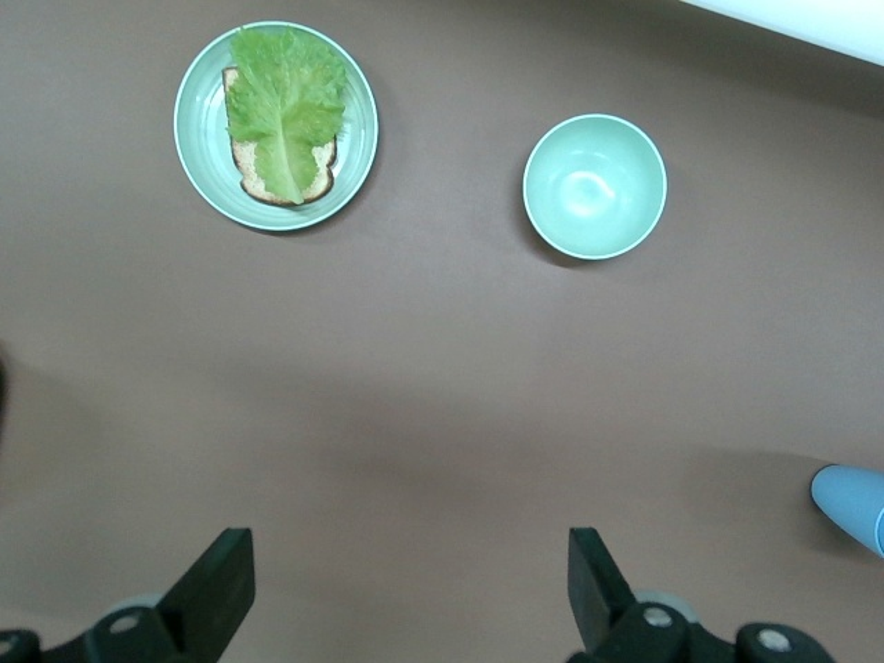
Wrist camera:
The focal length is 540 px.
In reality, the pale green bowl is 136 mm wide.
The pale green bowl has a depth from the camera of 535 mm.
